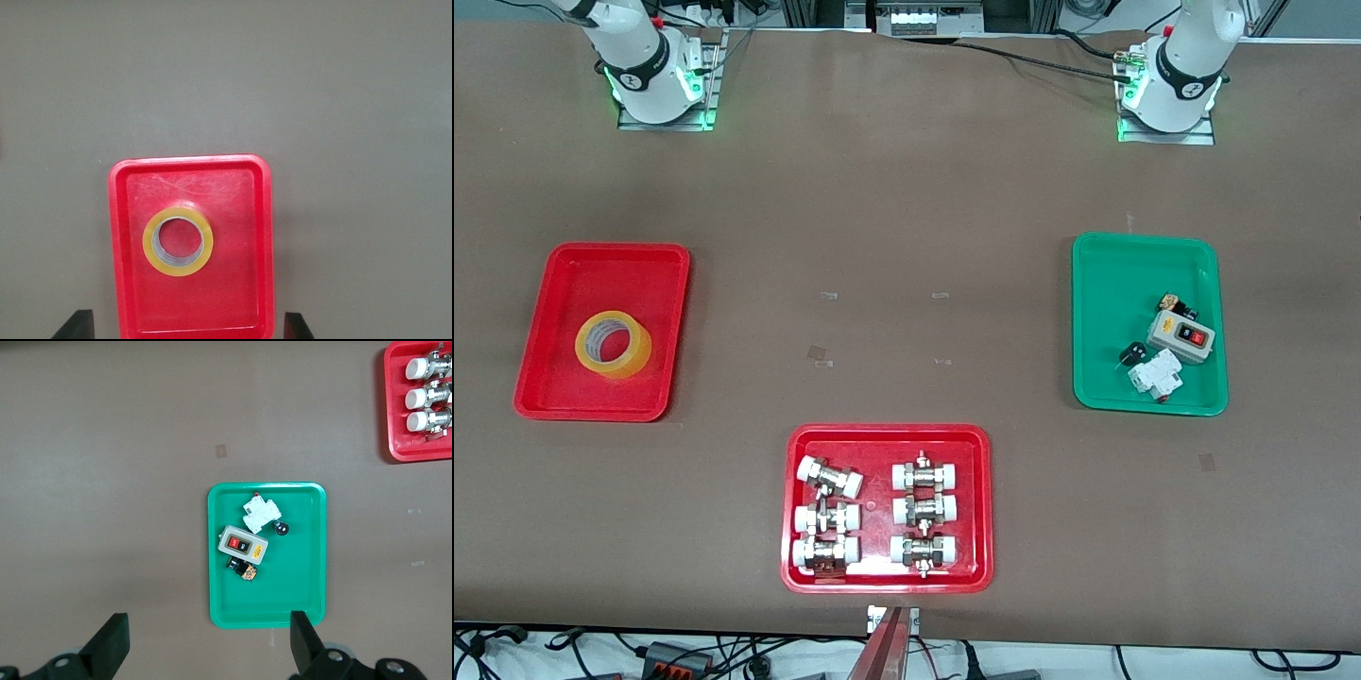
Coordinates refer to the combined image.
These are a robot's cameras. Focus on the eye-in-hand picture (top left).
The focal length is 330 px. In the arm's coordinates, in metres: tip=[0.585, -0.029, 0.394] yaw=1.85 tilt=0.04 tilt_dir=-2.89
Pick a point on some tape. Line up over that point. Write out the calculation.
Tape: pixel (150, 251)
Where the gripper would land: (204, 223)
Gap right in the image ≈ -0.087 m
Gap up in the image ≈ -0.043 m
Image right, in the arm's axes = (cos(yaw), sin(yaw)) = (cos(1.85), sin(1.85)) = (-0.276, 0.961)
Image up, in the arm's axes = (-sin(yaw), cos(yaw)) = (-0.961, -0.276)
Move = gap right × image right + gap up × image up = -0.087 × (-0.276, 0.961) + (-0.043) × (-0.961, -0.276) = (0.065, -0.072) m
New position = tip + move = (0.585, -0.029) + (0.065, -0.072) = (0.650, -0.101) m
Length of the move = √(0.065² + (-0.072)²) = 0.097 m
Lined up to begin with (within 0.02 m)? 0.097 ≥ 0.02, so no
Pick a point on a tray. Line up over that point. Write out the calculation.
Tray: pixel (236, 293)
Where the gripper would land: (204, 223)
Gap right in the image ≈ 0.053 m
Gap up in the image ≈ -0.133 m
Image right, in the arm's axes = (cos(yaw), sin(yaw)) = (cos(1.85), sin(1.85)) = (-0.276, 0.961)
Image up, in the arm's axes = (-sin(yaw), cos(yaw)) = (-0.961, -0.276)
Move = gap right × image right + gap up × image up = 0.053 × (-0.276, 0.961) + (-0.133) × (-0.961, -0.276) = (0.113, 0.088) m
New position = tip + move = (0.585, -0.029) + (0.113, 0.088) = (0.698, 0.059) m
Length of the move = √(0.113² + 0.088²) = 0.143 m
Lined up to begin with (within 0.02 m)? 0.143 ≥ 0.02, so no
